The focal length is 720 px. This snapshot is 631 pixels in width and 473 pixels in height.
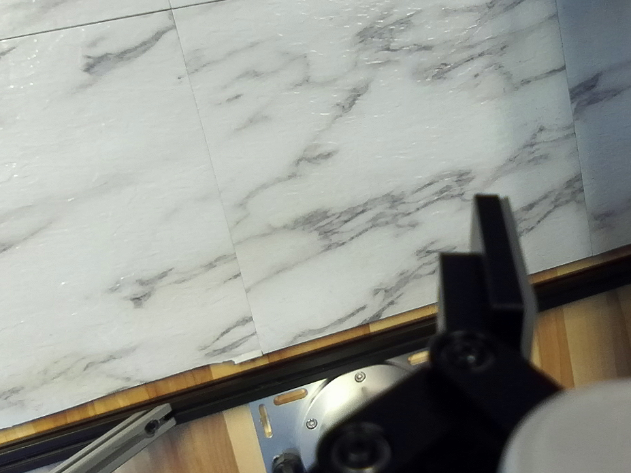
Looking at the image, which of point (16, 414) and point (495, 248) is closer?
point (495, 248)

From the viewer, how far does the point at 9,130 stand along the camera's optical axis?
20.85 inches

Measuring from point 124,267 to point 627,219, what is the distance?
17.02 inches

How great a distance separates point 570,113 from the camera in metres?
0.595

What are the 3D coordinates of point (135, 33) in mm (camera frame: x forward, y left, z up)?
(529, 127, 146)

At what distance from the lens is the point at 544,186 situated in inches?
23.84

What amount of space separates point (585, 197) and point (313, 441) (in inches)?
12.49

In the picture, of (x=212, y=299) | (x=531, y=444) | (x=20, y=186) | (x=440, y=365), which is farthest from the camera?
(x=212, y=299)

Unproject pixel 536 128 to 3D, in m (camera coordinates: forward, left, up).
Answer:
(0.593, -0.189, 0.092)

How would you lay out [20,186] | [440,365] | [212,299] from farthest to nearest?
[212,299] → [20,186] → [440,365]

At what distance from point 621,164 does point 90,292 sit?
1.492 ft

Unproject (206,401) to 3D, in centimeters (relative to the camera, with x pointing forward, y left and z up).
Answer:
(58.2, 8.3, -12.9)

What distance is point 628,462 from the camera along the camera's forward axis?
2.70 inches

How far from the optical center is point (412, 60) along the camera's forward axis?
0.564 meters

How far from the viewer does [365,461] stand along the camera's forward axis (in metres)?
0.094

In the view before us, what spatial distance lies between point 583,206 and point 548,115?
0.090 meters

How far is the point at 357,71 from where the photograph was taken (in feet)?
1.835

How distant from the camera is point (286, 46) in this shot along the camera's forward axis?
54.7 centimetres

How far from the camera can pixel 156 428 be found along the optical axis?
570 millimetres

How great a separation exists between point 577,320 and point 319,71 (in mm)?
328

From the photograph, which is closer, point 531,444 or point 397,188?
point 531,444

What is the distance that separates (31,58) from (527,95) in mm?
379

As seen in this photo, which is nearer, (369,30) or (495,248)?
(495,248)
